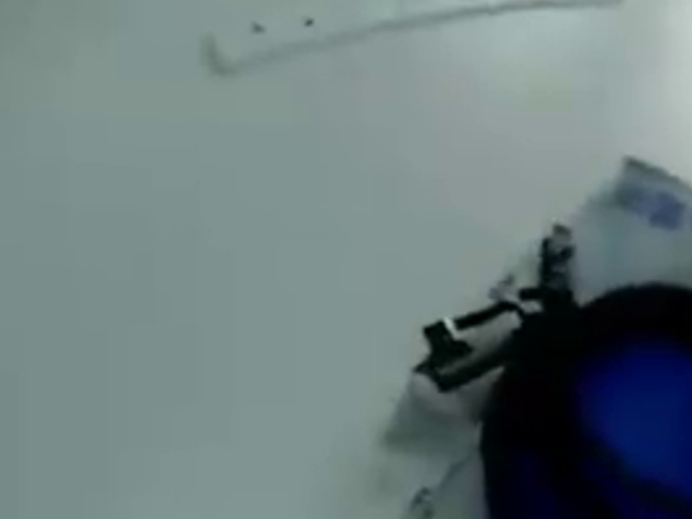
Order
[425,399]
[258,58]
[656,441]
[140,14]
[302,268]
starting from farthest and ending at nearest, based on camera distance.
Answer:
[140,14] > [258,58] > [302,268] > [425,399] > [656,441]

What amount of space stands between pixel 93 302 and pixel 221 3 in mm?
254

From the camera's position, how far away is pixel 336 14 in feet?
1.100

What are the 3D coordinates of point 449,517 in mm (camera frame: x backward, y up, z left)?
(-131, -66, -24)

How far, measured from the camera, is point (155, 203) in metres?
0.235

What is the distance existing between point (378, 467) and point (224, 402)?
0.056 meters

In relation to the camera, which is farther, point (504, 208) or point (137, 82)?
point (137, 82)

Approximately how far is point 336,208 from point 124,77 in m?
0.197

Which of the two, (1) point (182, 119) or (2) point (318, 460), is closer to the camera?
(2) point (318, 460)

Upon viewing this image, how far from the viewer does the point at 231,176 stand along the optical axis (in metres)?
0.239

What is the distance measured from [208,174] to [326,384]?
0.388 ft

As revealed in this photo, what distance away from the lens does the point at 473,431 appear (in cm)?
14.3

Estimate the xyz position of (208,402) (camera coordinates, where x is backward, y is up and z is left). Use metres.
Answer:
(-0.171, -0.042, 0.046)

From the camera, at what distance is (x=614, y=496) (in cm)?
11.3

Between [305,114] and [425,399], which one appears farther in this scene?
[305,114]

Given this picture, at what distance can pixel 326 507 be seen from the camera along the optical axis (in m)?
0.144

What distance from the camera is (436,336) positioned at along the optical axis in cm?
14.2

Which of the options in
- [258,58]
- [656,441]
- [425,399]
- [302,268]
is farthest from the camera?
[258,58]

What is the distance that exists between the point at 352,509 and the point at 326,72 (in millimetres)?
221

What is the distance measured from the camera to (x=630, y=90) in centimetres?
26.4

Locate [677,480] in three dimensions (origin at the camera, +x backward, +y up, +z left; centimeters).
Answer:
(-11.4, -5.6, -8.2)

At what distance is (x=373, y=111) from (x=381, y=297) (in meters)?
0.108

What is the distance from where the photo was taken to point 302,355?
178 millimetres
